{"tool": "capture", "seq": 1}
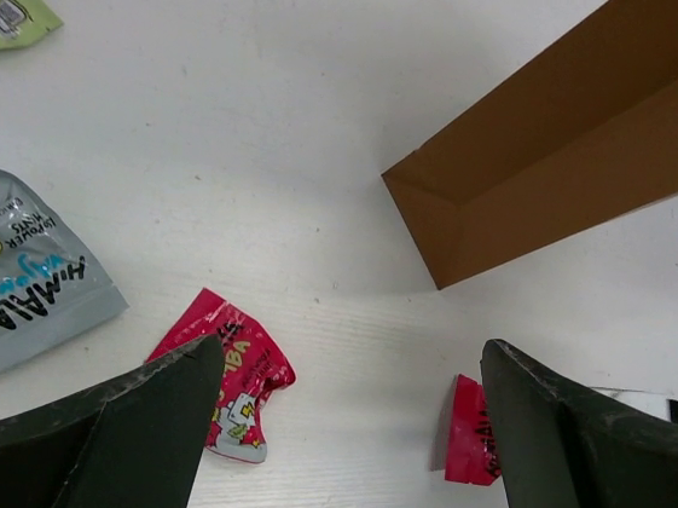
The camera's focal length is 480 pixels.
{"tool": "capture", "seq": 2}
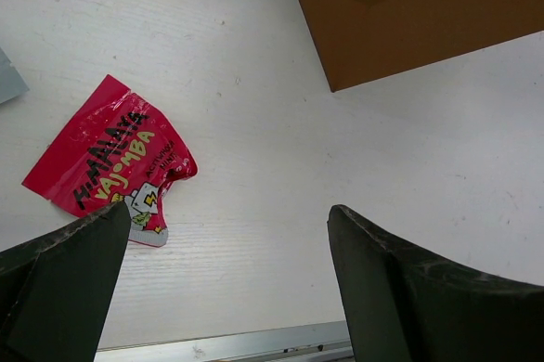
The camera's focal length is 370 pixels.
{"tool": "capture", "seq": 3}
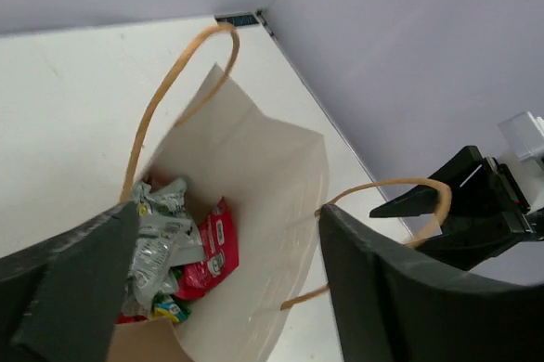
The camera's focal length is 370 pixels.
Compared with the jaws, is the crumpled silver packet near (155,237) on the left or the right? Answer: Left.
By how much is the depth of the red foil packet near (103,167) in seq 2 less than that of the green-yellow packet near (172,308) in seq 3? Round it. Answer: 15 centimeters.
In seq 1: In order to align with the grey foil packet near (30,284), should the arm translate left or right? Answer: Left.
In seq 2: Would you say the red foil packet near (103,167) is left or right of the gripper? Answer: Left.
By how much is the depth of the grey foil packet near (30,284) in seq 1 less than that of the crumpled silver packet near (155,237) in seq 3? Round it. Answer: 11 centimeters.
